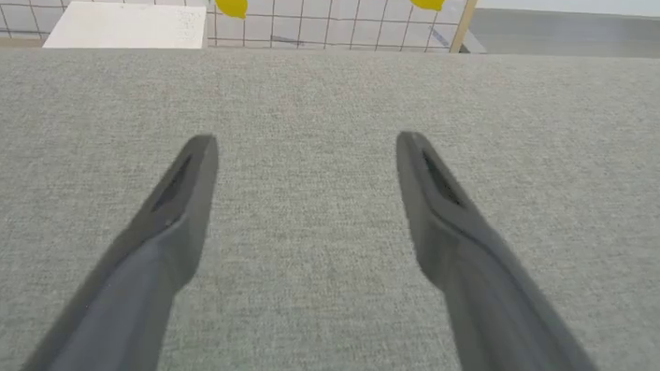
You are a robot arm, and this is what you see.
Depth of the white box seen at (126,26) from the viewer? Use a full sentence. Looking through the camera, the white box seen at (126,26) is about 25.6 inches away.
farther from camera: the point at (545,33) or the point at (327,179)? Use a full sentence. For the point at (545,33) versus the point at (327,179), the deeper object is the point at (545,33).
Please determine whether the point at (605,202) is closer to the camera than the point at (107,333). No
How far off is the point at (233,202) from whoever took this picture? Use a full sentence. Relative to the camera, the point at (233,202) sits at a depth of 6.9 inches.
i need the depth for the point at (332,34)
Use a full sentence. From the viewpoint of this photo, the point at (332,34) is 31.3 inches away.
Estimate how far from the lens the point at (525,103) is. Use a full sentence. The point at (525,103) has a depth from the camera of 10.1 inches.
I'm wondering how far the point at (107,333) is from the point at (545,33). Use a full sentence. The real-world distance between the point at (545,33) and the point at (107,333) is approximately 48.9 inches.
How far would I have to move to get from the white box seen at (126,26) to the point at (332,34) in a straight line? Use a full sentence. In the real scene, the white box seen at (126,26) and the point at (332,34) are separated by 13.8 inches, point to point.
